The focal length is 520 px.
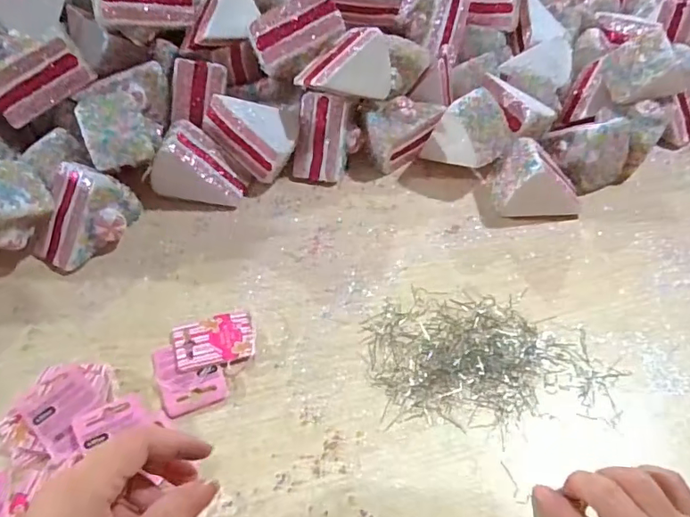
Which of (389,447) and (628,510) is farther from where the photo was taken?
(389,447)

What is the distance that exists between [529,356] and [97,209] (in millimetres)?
380

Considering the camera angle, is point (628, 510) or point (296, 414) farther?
point (296, 414)

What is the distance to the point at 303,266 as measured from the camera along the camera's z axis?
466 mm

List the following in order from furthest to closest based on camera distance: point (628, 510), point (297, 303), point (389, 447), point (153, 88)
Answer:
point (153, 88), point (297, 303), point (389, 447), point (628, 510)

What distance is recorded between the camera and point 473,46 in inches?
24.28

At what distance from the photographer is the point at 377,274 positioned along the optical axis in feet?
1.52

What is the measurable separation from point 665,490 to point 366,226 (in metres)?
0.30

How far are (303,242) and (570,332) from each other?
246mm

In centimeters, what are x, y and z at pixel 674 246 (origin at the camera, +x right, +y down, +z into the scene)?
(31.5, -1.2, 49.4)

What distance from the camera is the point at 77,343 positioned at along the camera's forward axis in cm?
40.7

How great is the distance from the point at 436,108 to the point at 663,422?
1.135 ft

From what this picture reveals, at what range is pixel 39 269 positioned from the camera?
1.488ft

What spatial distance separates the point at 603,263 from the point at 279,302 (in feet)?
0.99

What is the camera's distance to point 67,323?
1.377 feet

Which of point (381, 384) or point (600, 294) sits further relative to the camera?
point (600, 294)

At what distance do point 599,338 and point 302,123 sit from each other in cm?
33.8

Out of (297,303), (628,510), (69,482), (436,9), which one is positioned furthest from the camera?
(436,9)

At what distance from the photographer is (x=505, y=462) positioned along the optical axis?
0.37 m

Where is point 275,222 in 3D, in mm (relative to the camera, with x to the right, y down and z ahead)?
(-67, -35, 495)

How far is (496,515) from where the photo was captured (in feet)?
1.12

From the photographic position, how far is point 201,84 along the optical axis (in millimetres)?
501

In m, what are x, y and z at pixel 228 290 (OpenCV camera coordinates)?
(-0.100, 0.027, 0.444)
